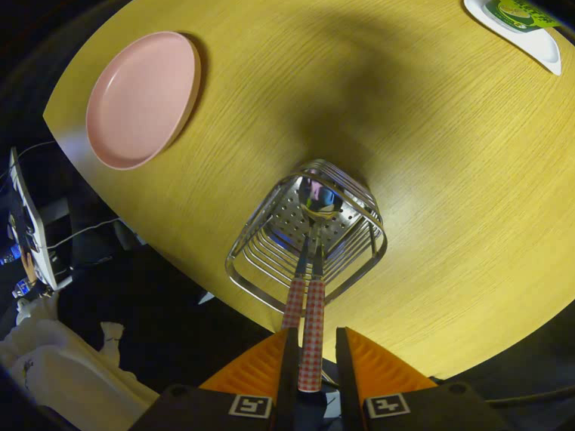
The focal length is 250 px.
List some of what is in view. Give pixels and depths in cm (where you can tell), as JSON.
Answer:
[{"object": "green packet", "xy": [522, 20]}, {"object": "wire cutlery holder", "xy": [307, 235]}, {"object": "fork", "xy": [293, 305]}, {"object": "yellow wooden table", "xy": [435, 183], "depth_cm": 18.9}, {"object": "pink plate", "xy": [141, 100], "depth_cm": 23.0}, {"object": "spoon", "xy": [312, 334]}]

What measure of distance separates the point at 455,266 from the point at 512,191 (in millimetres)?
111

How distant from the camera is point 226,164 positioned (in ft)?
0.781

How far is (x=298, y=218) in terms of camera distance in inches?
9.00

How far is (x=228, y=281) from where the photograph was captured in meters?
0.294

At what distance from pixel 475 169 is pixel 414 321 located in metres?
0.215

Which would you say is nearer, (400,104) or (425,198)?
(400,104)

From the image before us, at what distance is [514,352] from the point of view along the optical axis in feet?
0.765

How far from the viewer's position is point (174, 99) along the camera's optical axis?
22.0 cm

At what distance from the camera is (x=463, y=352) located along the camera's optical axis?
251mm

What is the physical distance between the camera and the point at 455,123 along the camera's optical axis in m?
0.165

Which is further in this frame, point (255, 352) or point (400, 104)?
point (400, 104)

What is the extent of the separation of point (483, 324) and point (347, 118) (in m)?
0.341

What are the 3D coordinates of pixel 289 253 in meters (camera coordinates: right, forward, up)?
(0.001, 0.250, -0.044)

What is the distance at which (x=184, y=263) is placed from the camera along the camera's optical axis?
0.999ft

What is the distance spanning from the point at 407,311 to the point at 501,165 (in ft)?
0.700

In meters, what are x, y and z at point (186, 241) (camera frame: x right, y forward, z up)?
(-0.127, 0.289, -0.035)
